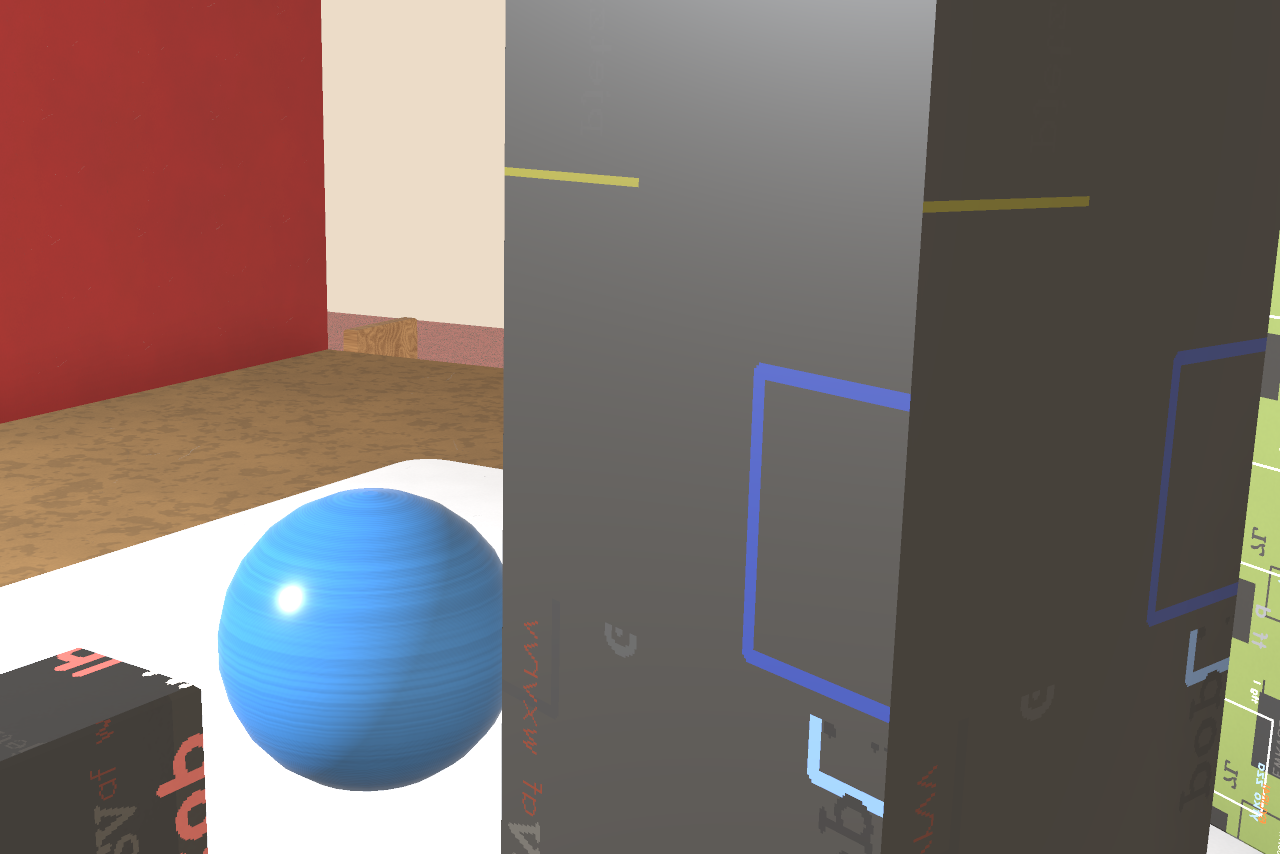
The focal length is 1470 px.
What distance separates the ball at (365, 639) from the camera?
31.2 cm

i need the depth for the spot at pixel (230, 337)
88.7 cm

How far off is the spot at pixel (935, 522) from whoever took this picture?
14.5 cm

Figure out whether the spot at pixel (395, 624) or the spot at pixel (728, 619) is nearer the camera.
The spot at pixel (728, 619)

Tell me the distance from the viewpoint to the spot at pixel (1103, 615).
16.8 cm

Depth reading at the spot at pixel (884, 281)?
13.9 cm

From this vantage point, how far off is the spot at pixel (947, 301)?
14.0 cm

